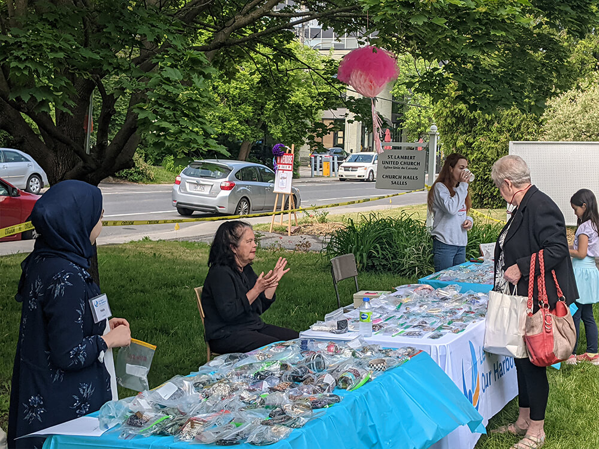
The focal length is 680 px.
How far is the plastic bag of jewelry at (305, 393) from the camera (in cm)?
323.2
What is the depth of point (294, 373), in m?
3.455
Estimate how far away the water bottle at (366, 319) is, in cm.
451.6
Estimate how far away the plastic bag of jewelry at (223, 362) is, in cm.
377.9
